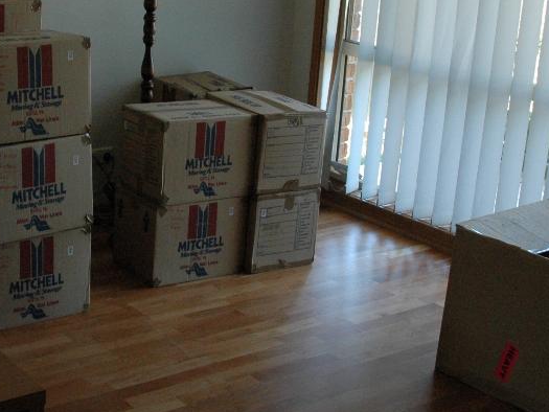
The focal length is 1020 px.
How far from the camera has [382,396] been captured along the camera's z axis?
3042 millimetres

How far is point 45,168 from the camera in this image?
10.5ft

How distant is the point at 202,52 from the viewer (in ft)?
14.7

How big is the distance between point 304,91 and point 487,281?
6.36 ft

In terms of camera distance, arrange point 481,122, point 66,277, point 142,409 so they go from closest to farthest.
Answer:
point 142,409 → point 66,277 → point 481,122

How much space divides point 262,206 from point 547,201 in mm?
1014

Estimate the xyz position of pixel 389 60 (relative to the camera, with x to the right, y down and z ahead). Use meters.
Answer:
(0.48, -0.62, 4.36)

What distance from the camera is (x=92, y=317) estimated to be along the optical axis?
3402mm

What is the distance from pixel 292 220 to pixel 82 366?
1187mm

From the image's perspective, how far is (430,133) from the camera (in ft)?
13.9

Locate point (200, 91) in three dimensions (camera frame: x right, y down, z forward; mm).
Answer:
(-298, -460, 4063)

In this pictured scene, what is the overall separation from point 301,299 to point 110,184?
1.00 m

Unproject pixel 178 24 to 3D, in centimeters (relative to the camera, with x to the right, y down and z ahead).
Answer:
(-41, -78, 434)

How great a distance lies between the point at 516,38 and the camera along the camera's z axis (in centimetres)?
389

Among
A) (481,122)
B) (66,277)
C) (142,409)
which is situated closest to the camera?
(142,409)

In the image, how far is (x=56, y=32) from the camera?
126 inches

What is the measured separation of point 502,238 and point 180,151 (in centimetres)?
115

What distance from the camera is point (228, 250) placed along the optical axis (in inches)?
151

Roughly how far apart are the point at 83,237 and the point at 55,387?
2.08ft

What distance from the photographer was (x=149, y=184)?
143 inches

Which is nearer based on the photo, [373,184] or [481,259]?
[481,259]

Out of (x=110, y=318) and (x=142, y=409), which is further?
(x=110, y=318)
